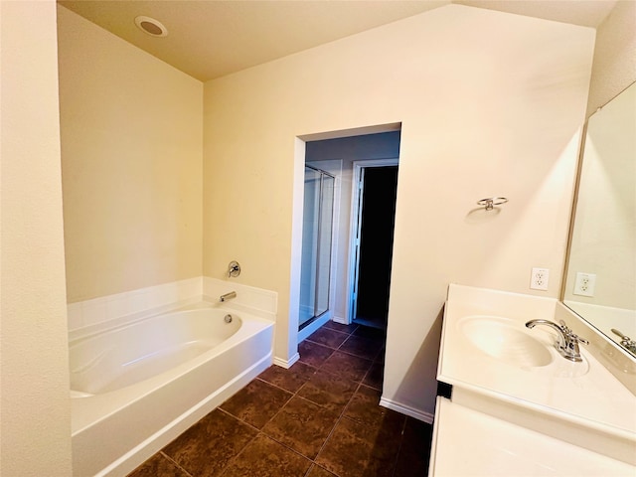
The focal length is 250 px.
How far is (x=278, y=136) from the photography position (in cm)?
210

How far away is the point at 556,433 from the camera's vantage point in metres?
0.74

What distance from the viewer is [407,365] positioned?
5.74ft

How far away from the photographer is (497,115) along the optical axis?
55.6 inches

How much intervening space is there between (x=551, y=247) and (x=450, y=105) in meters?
0.98

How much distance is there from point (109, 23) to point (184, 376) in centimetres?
238

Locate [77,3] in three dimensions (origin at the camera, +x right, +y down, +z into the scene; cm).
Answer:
(-150, -146, 157)

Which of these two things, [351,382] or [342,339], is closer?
[351,382]

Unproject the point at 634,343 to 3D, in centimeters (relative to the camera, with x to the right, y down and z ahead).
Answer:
(110, 36, 88)

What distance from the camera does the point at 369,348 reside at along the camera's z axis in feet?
8.73

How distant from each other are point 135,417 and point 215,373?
490 millimetres

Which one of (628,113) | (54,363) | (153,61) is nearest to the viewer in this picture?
(54,363)

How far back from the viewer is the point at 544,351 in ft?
3.60

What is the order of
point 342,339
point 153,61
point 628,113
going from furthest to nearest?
point 342,339 > point 153,61 > point 628,113

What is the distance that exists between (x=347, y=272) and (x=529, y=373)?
2.25m

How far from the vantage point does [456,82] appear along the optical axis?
1.49m

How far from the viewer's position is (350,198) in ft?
9.86

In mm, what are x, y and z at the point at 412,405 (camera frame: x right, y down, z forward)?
(658, 1160, 1748)

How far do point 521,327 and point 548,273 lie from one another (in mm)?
353

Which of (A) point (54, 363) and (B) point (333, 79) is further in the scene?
(B) point (333, 79)

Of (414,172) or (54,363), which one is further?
(414,172)

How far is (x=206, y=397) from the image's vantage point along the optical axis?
1680mm

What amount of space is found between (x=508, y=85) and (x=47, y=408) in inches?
91.8
